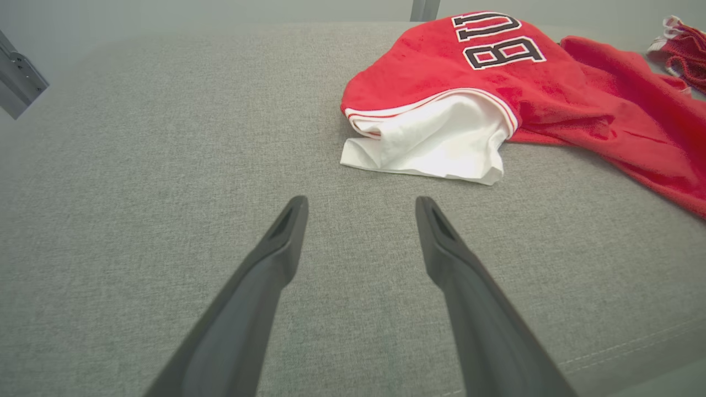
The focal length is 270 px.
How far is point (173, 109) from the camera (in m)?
0.246
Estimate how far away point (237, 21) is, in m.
0.636
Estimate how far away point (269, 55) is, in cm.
31.3
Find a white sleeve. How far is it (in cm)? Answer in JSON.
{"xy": [436, 143], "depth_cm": 21.6}
